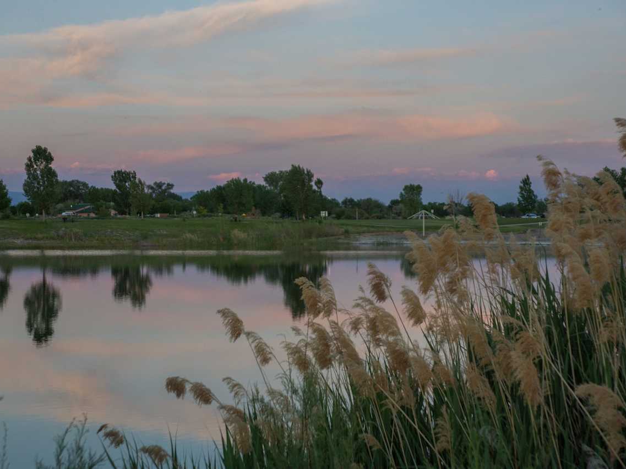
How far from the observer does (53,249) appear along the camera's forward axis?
140ft

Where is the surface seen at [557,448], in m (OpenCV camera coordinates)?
(1.42, 1.25, 3.78)

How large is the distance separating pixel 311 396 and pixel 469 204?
6.34 feet

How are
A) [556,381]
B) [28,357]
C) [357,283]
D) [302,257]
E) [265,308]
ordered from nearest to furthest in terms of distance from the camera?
[556,381] < [28,357] < [265,308] < [357,283] < [302,257]

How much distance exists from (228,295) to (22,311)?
19.8 ft

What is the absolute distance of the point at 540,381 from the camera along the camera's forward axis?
15.3 feet

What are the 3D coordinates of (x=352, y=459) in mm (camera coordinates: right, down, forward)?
(257, 1457, 4221)

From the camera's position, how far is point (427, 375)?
142 inches

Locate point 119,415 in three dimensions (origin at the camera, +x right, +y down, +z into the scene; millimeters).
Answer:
(-2688, 2520, 9095)

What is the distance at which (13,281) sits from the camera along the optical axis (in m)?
24.2

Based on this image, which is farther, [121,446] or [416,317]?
[121,446]

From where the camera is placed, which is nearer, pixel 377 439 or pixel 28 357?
pixel 377 439

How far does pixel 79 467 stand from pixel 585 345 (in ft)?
13.4

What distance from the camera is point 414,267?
4.29 meters

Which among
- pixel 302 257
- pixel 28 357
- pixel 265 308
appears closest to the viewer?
pixel 28 357

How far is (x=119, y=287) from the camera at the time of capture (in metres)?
23.0

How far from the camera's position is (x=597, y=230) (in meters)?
5.11

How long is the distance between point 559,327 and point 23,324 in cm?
1427

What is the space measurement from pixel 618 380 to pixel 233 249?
4028 cm

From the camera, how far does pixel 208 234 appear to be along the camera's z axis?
169ft

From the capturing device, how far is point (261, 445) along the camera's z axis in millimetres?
5120

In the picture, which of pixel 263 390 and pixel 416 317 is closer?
pixel 416 317

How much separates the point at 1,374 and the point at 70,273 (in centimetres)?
1681
